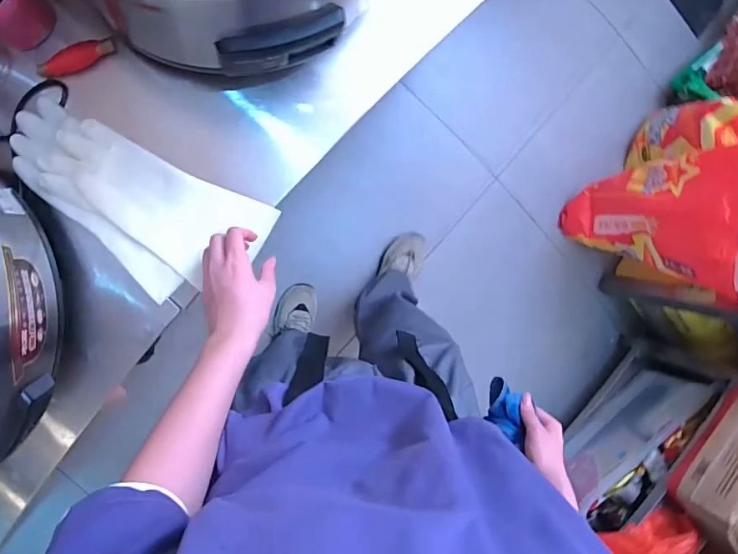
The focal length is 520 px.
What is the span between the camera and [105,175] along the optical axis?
1.891 feet

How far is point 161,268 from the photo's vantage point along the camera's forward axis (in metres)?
0.617

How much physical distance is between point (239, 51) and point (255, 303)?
10.70 inches

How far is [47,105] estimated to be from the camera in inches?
21.87

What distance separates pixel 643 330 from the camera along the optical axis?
1555 millimetres

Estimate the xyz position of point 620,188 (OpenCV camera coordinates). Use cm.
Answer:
(70.9, -25.2, 131.1)

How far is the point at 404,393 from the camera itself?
42.8cm

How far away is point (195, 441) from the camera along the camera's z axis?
424 mm

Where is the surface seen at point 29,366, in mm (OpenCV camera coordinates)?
(-362, 94, 458)

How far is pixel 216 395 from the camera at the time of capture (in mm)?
469

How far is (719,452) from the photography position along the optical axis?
956mm

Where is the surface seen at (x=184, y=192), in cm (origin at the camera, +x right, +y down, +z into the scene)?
(-22.9, -10.7, 60.9)

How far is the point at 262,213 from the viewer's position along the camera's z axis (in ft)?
2.043
